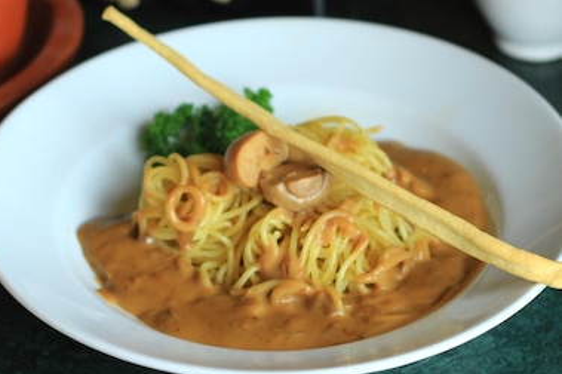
> Which one is physically bigger: the sliced mushroom at column 295, row 186, or the curry sauce at column 286, row 306?
The curry sauce
> Okay, and how long is the yellow noodle at column 273, row 232?
4.9 inches
> Distance from the curry sauce at column 286, row 306 to the yellow noodle at column 273, row 232?
1.5 inches
